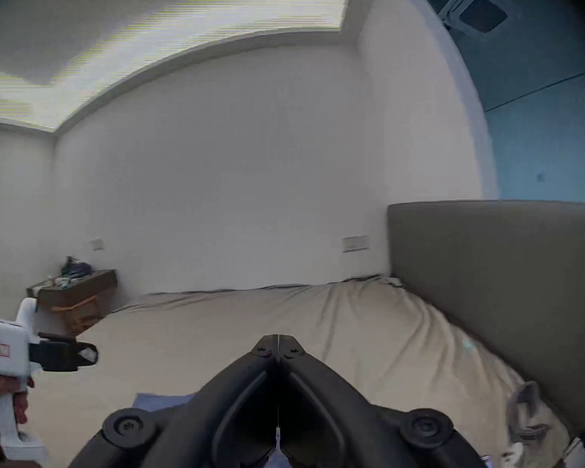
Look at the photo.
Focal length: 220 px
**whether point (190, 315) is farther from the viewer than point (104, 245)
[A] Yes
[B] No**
[B]

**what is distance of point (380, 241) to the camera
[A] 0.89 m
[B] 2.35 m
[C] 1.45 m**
[C]

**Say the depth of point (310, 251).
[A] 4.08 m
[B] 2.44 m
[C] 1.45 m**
[C]

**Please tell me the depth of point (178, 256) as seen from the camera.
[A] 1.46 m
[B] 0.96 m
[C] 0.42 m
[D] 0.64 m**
[A]

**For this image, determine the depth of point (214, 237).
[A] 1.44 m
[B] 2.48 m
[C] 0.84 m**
[A]

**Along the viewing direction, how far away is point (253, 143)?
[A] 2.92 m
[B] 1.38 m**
[B]

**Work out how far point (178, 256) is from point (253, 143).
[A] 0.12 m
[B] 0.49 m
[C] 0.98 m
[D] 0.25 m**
[C]

